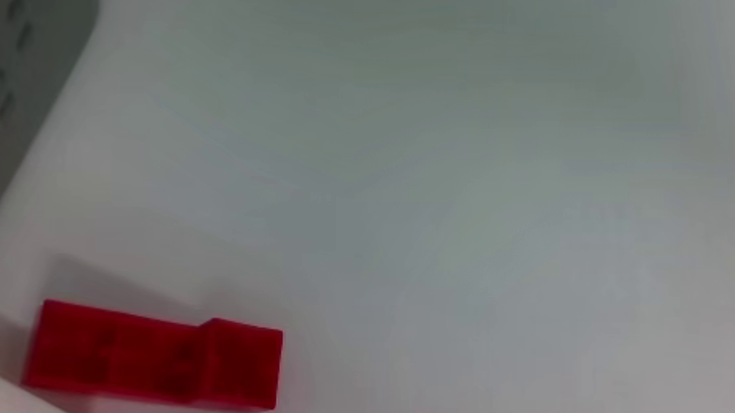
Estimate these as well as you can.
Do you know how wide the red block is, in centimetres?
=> 1.5 cm
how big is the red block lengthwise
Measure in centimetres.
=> 4.8 cm
